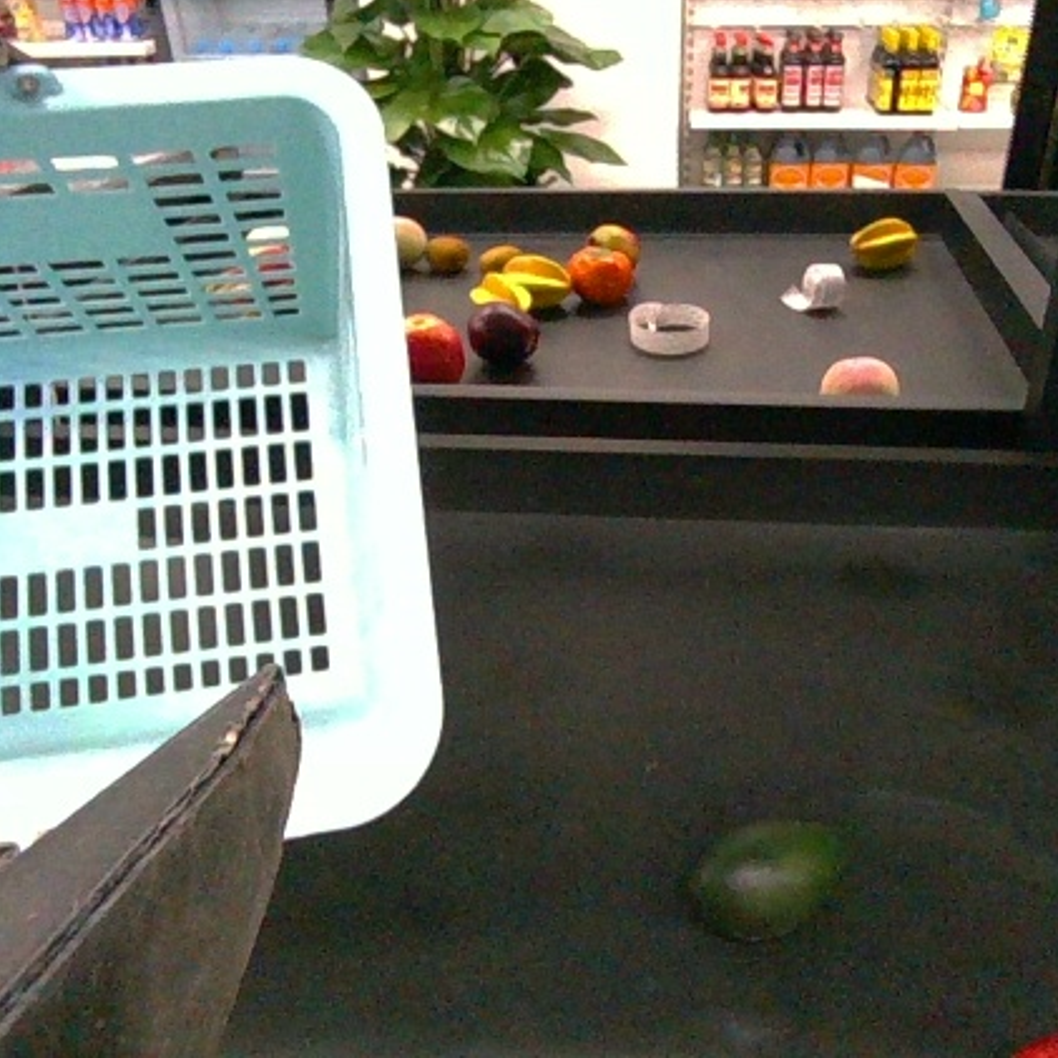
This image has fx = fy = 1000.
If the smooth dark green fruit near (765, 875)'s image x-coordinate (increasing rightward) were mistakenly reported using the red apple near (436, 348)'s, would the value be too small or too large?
too small
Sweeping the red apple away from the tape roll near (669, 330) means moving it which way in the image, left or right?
left
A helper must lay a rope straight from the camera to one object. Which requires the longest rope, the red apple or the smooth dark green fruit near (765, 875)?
the red apple
